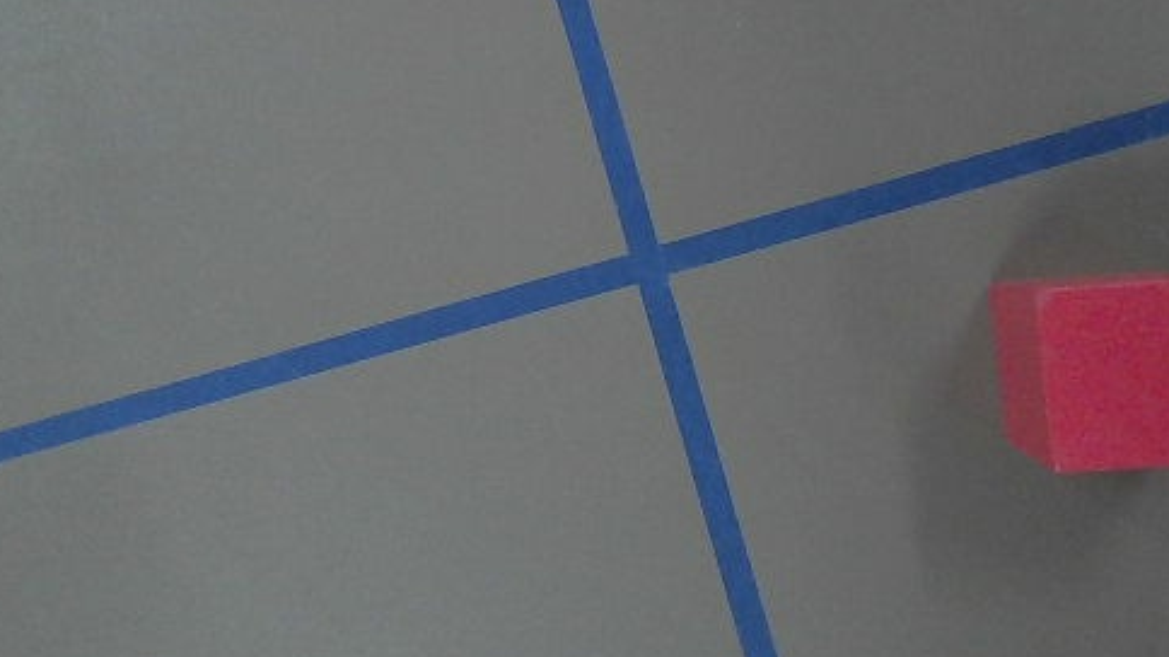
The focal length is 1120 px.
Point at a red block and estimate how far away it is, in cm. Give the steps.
Location: (1119, 365)
Edge pixels: (1113, 275), (1125, 468)
Span in pixels = sqrt((1125 - 1113)^2 + (468 - 275)^2) = 193 px
True span: about 5.1 cm
Distance from the camera = focal length * true span / span in pixels = 1120 * 5.1 / 193 = 29.6 cm
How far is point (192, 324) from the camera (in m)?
0.383
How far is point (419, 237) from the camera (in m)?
0.374
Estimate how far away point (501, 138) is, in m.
0.371
